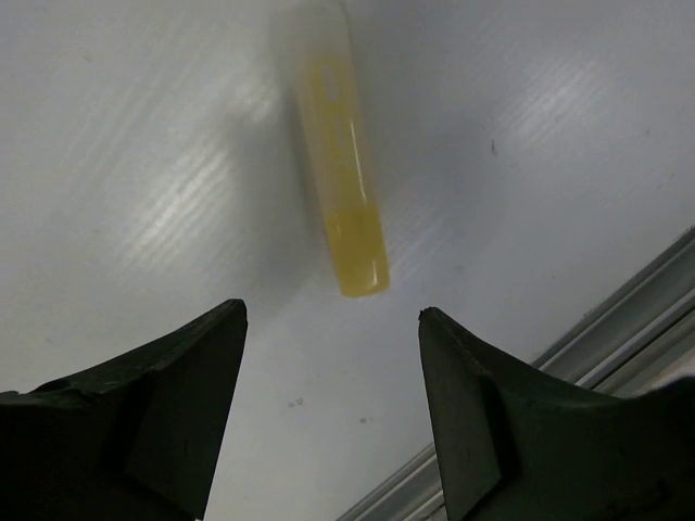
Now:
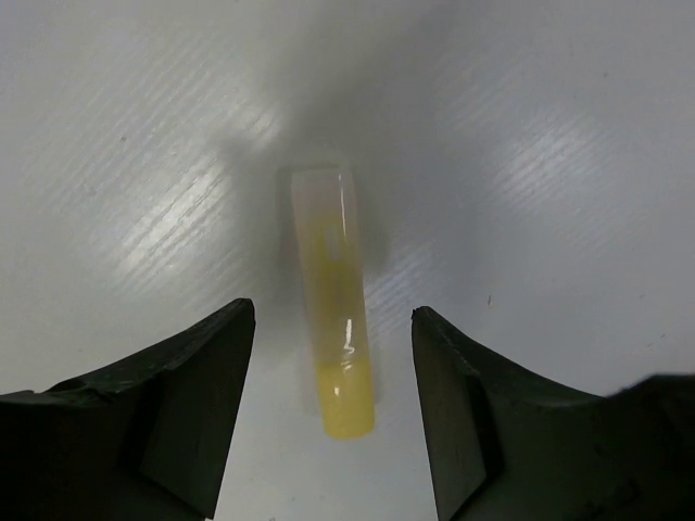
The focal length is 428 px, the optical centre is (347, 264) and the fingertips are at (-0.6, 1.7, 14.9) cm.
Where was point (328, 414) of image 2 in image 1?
[344, 272]
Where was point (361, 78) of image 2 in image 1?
out of view
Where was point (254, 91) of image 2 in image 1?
out of view
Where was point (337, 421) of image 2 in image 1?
[353, 278]
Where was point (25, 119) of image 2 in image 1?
out of view
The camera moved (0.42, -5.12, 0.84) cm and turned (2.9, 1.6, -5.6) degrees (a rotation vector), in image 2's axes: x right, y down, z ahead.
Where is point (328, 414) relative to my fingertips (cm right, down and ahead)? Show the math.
Match in image 1: (344, 272)
Lens distortion: small
Without the rotation = (344, 272) rotated by (-2.9, -1.6, 5.6) degrees = (330, 293)
Shift in y = 293 - 414 = -121 px
Pixels from centre = 293 - 264 = 29 px
Depth = (focal length * move down - pixels from centre * move ahead) / shift = (428 * (-5.12) - 29 * 0.84) / (-121) = (-2191.36 - 24.36) / (-121) = -2215.72 / (-121) = 18.3 cm
Right of the camera = (x - centre x) * depth / focal length = (328 - 347) * 18.3 / 428 = -0.8 cm
Down from the camera = (y - centre y) * depth / focal length = (414 - 264) * 18.3 / 428 = 6.4 cm
From the fingertips = (right, down, depth) - fingertips = (-0.8, 6.4, 18.3) - (-0.6, 1.7, 14.9) = (-0.2, 4.7, 3.4) cm
Would closing now pinch that exact spot? no
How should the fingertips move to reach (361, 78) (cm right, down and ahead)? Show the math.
Match in image 1: out of view, so can't triangulate
Estimated depth ~ 15.2 cm
Right of the camera = (x - centre x) * depth / focal length = (361 - 347) * 15.2 / 428 = 0.5 cm
Down from the camera = (y - centre y) * depth / focal length = (78 - 264) * 15.2 / 428 = -6.6 cm
From the fingertips = (right, down, depth) - fingertips = (0.5, -6.6, 15.2) - (-0.6, 1.7, 14.9) = (1.1, -8.3, 0.3) cm
Would closing now pinch that exact spot? no
